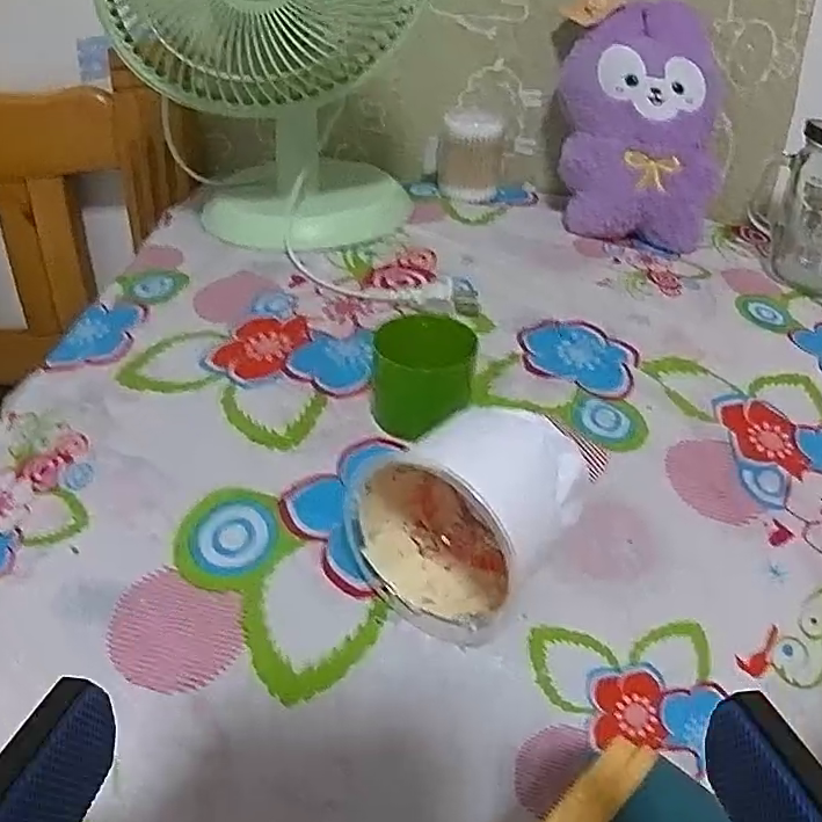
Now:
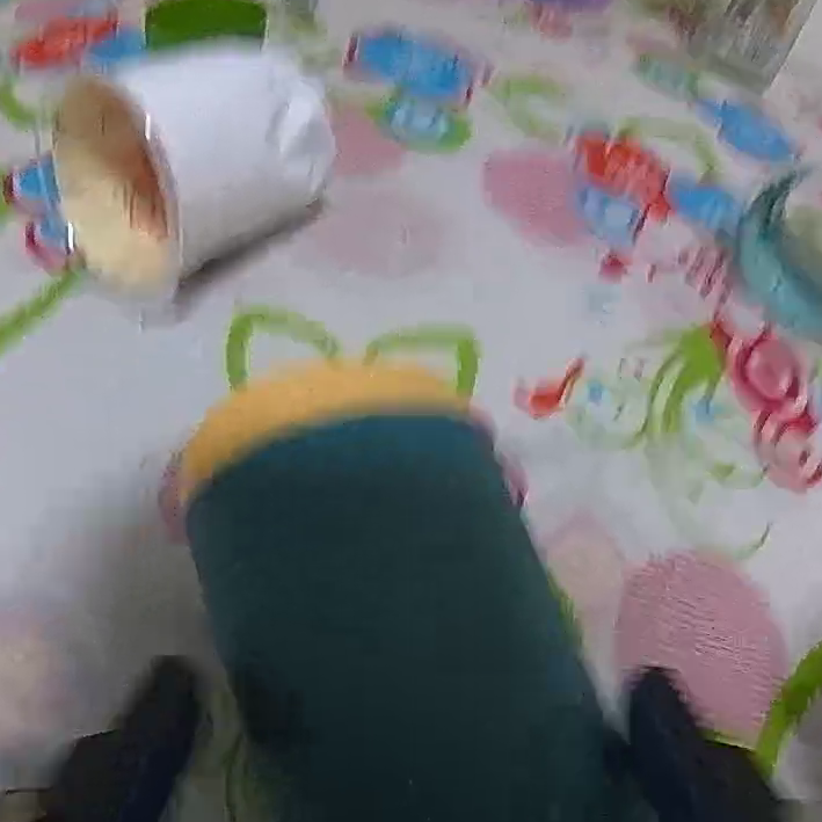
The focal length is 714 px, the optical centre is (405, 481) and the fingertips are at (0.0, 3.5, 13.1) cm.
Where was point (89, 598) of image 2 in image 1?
out of view
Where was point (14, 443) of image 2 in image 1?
[385, 758]
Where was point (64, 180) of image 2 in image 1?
[367, 529]
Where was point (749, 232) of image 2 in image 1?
out of view
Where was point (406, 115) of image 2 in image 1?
[591, 412]
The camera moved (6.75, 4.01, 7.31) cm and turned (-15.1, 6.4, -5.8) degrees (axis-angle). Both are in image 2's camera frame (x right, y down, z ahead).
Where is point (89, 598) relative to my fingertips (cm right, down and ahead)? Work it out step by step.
Same point in image 1: out of view, so can't triangulate
Depth ≈ 15.8 cm
Right of the camera ≈ -7.6 cm
Down from the camera ≈ 2.8 cm
From the fingertips = (right, down, depth) - fingertips = (-7.6, 2.8, 15.8) - (0.0, 3.5, 13.1) = (-7.6, -0.7, 2.7) cm
If I closed now, would that point be between the fingertips? no
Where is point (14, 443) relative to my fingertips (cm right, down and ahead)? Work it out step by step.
Same point in image 1: (385, 758)
Lens distortion: too large to triangulate
Depth ≈ 17.5 cm
Right of the camera ≈ -10.7 cm
Down from the camera ≈ -1.1 cm
From the fingertips = (right, down, depth) - fingertips = (-10.7, -1.1, 17.5) - (0.0, 3.5, 13.1) = (-10.7, -4.6, 4.4) cm
If I closed now, would that point be between the fingertips? no
